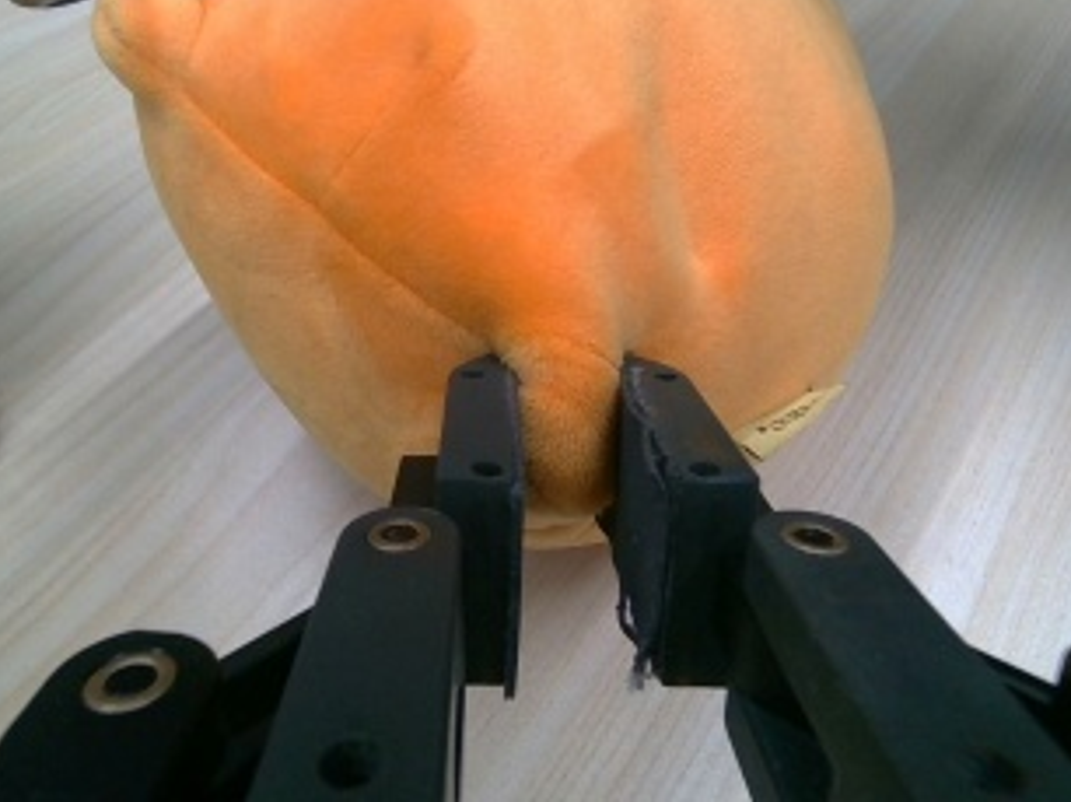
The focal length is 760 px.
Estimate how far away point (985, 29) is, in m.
0.287
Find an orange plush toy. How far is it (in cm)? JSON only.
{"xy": [509, 187], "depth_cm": 9.2}
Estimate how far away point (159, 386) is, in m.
0.203
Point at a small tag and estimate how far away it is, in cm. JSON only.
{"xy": [789, 418], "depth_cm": 13.0}
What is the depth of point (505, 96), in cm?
9.2
